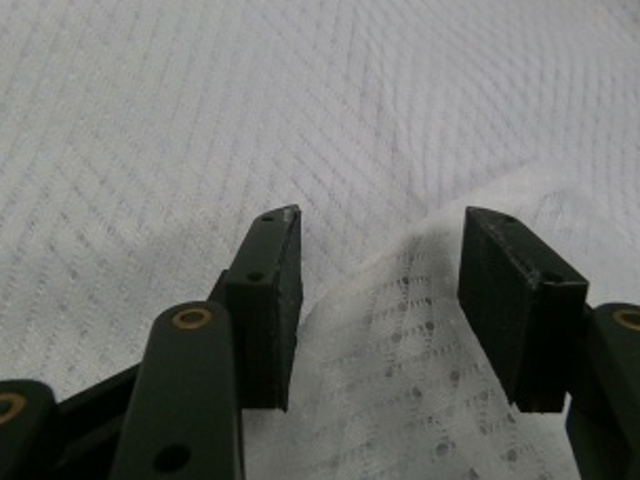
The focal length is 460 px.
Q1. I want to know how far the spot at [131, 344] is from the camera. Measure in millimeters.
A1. Roughly 106 millimeters.

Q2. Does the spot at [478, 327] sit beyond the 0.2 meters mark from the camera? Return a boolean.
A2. false

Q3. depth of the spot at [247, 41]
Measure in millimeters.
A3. About 136 millimeters from the camera.

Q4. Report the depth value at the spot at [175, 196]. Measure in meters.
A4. Depth: 0.118 meters.

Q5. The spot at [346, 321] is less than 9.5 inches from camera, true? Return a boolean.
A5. true

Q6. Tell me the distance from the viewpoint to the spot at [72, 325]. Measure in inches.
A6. The spot at [72, 325] sits about 4.1 inches away.

